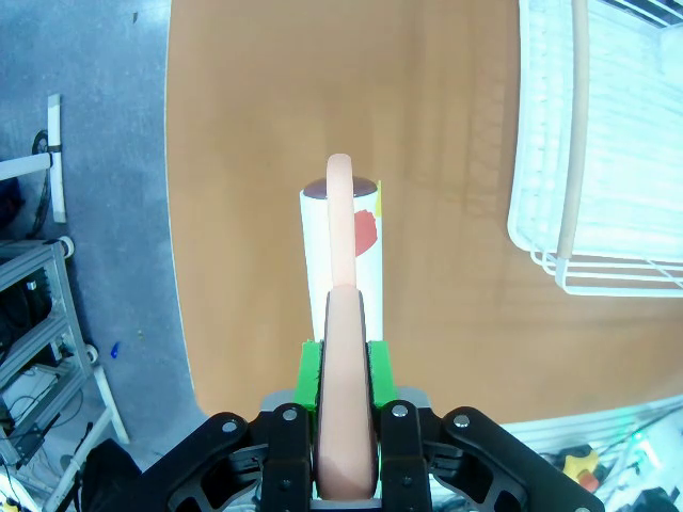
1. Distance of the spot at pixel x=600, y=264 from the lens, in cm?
Approximately 42.5 cm.
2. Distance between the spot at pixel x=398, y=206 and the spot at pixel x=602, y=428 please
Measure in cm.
Approximately 68.0 cm.
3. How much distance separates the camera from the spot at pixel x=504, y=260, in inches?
Approximately 16.8 in.
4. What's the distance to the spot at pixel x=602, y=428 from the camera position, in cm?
Approximately 63.3 cm.
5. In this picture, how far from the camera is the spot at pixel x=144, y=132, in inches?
Approximately 45.3 in.
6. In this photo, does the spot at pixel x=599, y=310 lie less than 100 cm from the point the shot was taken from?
Yes.
